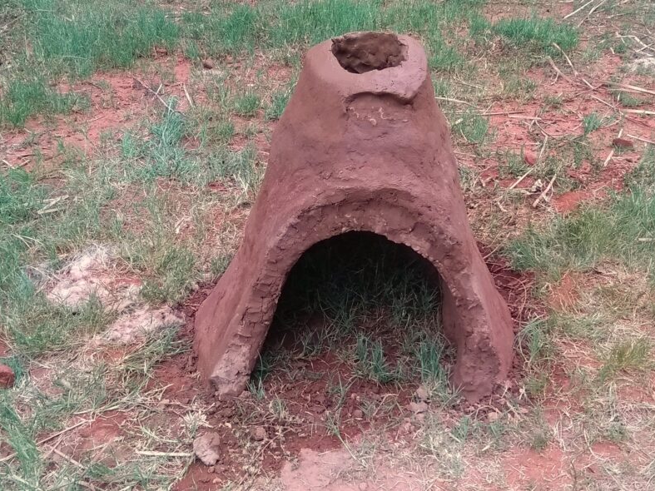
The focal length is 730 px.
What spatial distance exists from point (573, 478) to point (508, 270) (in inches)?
51.3

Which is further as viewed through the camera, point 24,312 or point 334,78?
point 24,312

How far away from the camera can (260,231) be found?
283cm

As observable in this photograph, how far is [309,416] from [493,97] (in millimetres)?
3597

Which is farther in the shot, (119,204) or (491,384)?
(119,204)

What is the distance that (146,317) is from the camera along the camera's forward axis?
11.2 feet

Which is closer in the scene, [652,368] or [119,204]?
[652,368]

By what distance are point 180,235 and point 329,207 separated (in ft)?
5.51

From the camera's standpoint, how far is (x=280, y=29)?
21.1 feet

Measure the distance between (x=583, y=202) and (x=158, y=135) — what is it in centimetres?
282

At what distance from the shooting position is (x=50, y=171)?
4731 millimetres

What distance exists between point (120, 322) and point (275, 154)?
1.19m

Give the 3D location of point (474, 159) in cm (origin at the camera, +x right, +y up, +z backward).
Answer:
(98, 57, -481)

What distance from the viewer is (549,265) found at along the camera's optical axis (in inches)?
141

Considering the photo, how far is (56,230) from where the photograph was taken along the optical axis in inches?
160

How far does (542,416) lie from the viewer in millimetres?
2817

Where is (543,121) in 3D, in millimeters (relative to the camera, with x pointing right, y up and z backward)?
(1605, 917, -5336)

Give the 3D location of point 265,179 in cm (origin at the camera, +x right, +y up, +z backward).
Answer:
(-24, 26, -290)

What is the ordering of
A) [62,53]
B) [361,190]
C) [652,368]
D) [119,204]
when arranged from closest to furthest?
[361,190] < [652,368] < [119,204] < [62,53]

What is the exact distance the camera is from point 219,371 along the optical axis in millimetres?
2870

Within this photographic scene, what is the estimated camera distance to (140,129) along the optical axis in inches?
203

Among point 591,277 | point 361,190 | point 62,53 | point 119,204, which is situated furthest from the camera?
point 62,53

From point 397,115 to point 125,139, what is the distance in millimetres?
2895
